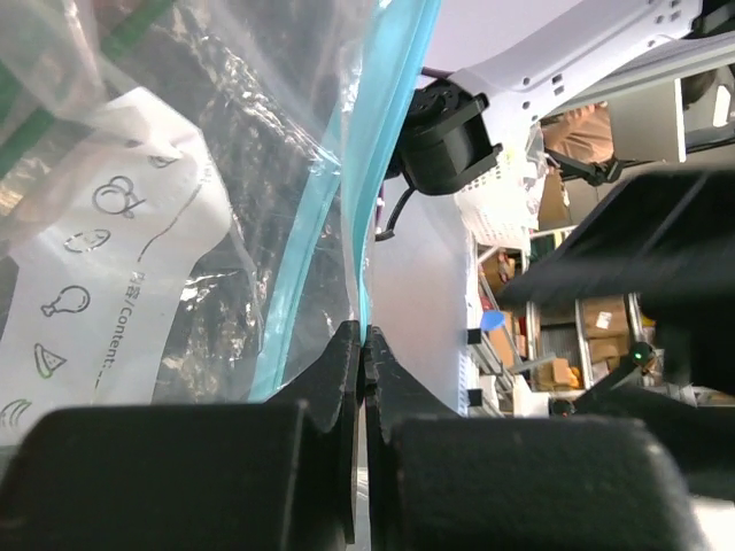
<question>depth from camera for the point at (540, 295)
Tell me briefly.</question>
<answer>The z-distance from the camera to the point at (540, 295) is 12.0 centimetres.</answer>
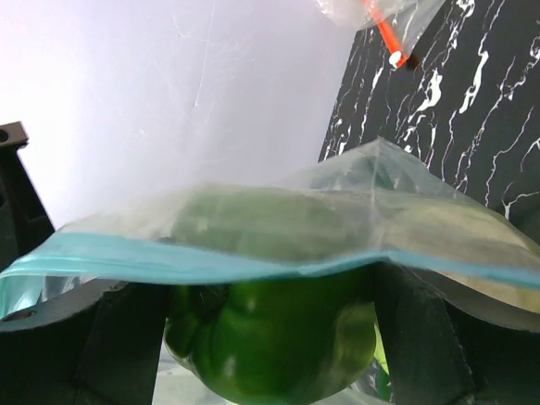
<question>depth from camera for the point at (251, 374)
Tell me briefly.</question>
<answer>The z-distance from the camera to the point at (251, 374) is 10.0 centimetres.</answer>
